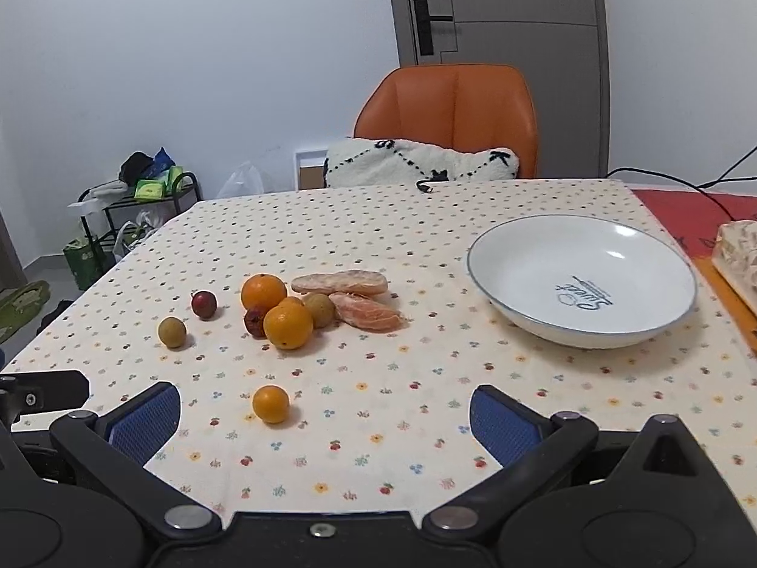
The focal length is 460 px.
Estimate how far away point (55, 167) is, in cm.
228.3
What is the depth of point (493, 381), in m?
0.30
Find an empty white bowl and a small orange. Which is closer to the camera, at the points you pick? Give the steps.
Empty white bowl: at (580, 281), depth ~ 37.7 cm
Small orange: at (270, 403), depth ~ 29.1 cm
Comparison: 29.1 < 37.7
Answer: small orange
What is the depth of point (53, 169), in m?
2.29
